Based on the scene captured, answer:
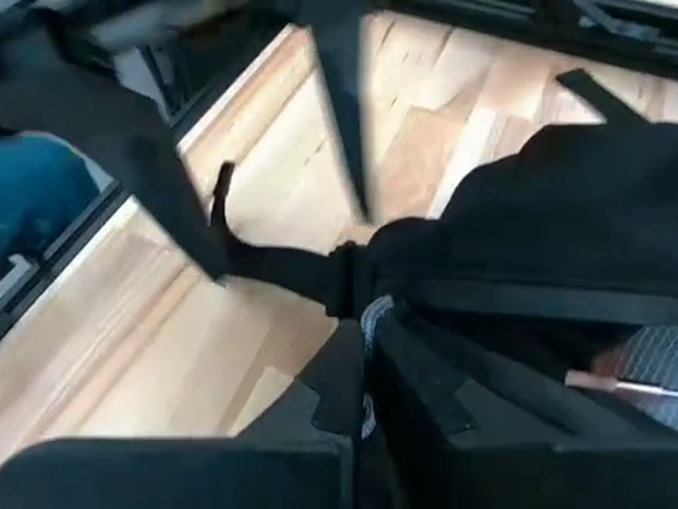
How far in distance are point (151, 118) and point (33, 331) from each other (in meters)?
0.177

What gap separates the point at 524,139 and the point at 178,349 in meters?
0.277

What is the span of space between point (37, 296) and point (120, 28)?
194 millimetres

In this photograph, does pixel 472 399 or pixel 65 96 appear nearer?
pixel 472 399

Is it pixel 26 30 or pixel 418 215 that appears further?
pixel 418 215

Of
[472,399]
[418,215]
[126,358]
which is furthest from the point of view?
[418,215]

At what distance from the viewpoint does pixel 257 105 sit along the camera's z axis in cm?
35.7

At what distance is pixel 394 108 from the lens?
356mm

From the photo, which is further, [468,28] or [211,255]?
[468,28]

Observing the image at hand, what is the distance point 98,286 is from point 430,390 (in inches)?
9.86

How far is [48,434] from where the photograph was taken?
21.8 cm

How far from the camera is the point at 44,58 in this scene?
4.50 inches

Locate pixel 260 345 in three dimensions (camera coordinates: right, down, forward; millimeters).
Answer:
(-43, 50, 247)

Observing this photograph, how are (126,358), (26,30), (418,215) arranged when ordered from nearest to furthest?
1. (26,30)
2. (126,358)
3. (418,215)

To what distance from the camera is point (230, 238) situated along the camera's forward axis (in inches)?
10.87

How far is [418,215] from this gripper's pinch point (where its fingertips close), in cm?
19.9

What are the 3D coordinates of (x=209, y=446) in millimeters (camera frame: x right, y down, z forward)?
(-10, 14, 34)

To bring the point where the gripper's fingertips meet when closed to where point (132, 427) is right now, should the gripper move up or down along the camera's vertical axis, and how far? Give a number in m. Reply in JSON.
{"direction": "down", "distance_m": 0.067}

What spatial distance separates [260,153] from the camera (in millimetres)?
328

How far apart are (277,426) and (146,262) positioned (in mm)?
243

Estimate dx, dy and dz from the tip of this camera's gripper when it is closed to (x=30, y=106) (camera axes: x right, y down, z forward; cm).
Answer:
(-8.9, -6.0, 1.0)

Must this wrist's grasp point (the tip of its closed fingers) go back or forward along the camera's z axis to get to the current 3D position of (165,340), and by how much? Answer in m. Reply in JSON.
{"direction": "forward", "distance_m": 0.138}

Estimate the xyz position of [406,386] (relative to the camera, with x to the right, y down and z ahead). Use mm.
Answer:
(11, 21, 74)

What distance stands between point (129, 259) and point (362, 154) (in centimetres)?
20.2

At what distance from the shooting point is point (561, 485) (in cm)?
3.7

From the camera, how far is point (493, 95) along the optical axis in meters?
0.365

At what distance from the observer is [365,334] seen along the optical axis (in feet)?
0.317
